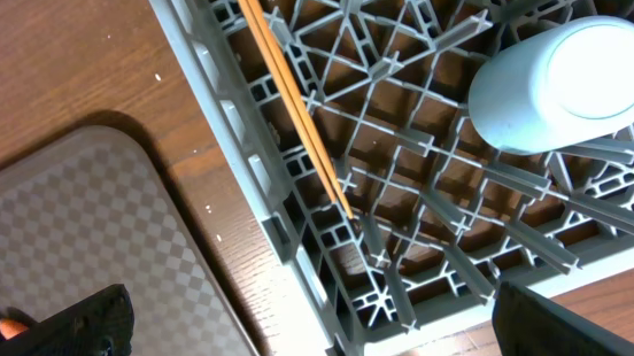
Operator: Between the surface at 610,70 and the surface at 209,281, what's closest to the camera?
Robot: The surface at 610,70.
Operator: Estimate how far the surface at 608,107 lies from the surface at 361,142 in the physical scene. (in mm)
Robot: 163 millimetres.
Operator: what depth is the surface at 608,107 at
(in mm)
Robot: 182 millimetres.
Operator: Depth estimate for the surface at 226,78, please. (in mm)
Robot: 253 millimetres.
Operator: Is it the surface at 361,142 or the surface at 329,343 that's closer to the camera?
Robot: The surface at 329,343.
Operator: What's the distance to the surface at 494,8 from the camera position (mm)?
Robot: 275 millimetres.
